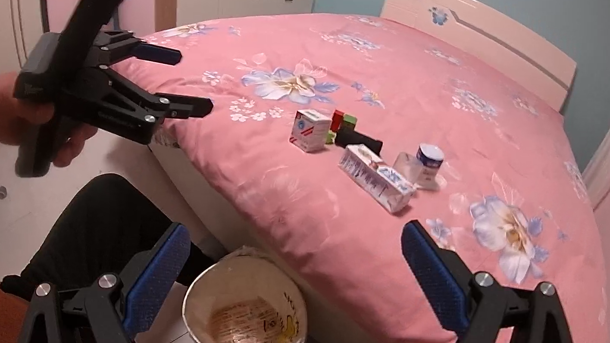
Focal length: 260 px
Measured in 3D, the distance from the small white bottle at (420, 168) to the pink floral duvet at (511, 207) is 27 cm.
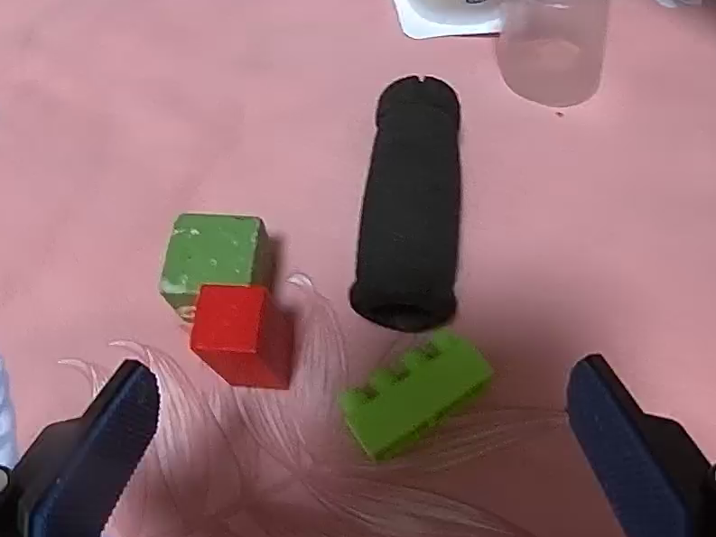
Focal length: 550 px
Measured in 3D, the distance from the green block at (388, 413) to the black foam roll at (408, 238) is 5 cm.
